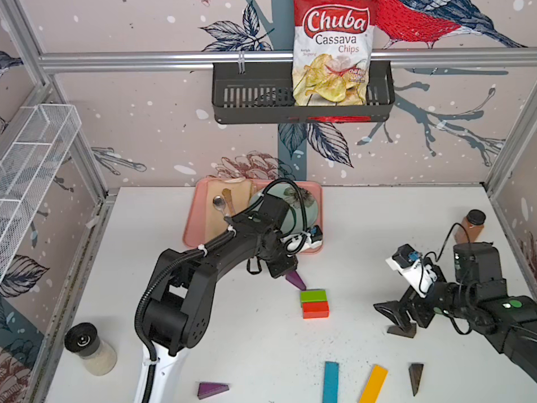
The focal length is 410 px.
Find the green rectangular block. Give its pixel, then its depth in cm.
(306, 296), 98.3 cm
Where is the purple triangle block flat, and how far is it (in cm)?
(206, 390), 83.6 cm
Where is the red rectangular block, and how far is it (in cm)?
(318, 310), 94.9 cm
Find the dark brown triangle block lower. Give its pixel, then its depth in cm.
(416, 369), 85.9 cm
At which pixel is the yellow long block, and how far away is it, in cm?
(371, 393), 85.2 cm
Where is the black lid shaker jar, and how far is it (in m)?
(98, 356), 0.841 m
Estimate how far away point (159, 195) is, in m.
1.230
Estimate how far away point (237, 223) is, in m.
0.779
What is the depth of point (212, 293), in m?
0.612
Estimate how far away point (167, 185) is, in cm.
126.6
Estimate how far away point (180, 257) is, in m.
0.616
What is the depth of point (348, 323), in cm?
95.5
